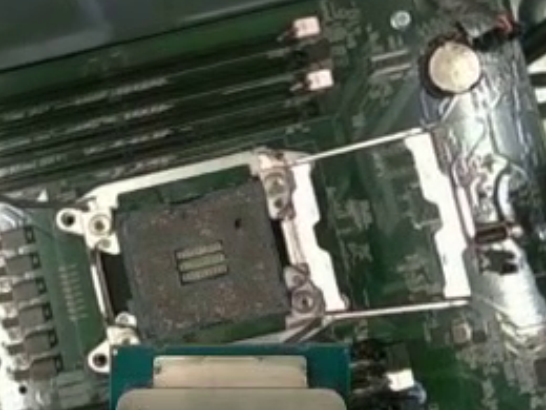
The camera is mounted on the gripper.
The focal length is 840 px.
I want to know how far point column 463, row 322 is from point column 194, row 89. (in cm)
Answer:
13.8
Point to a can, then give the depth in cm.
Answer:
Not in this picture.
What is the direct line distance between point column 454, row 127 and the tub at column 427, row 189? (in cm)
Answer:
Not in this picture.
Point to any cpu cover, then give the depth in cm.
Answer:
column 448, row 215, 33.6 centimeters
